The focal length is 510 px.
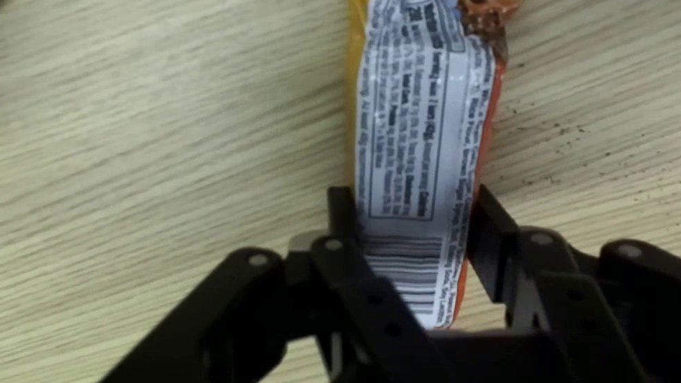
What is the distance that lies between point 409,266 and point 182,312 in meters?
0.08

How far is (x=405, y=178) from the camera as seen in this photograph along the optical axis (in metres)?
0.15

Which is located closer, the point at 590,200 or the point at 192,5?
the point at 192,5

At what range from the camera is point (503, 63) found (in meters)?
0.14

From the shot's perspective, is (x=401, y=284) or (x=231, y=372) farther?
(x=401, y=284)

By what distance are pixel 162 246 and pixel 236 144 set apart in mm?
51

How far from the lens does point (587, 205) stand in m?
0.18

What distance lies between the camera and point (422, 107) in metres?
0.14

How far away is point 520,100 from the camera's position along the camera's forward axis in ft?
0.54

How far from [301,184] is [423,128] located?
5.4cm

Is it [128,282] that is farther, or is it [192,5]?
[128,282]

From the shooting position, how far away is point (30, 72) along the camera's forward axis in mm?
156

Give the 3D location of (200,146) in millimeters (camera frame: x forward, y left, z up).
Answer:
(170, 48, 15)

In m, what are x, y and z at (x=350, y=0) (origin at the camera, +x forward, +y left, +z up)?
(0.145, -0.003, 0.055)

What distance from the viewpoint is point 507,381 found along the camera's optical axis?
86mm

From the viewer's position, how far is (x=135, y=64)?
0.16 m

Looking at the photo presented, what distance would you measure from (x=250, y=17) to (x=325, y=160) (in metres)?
0.05
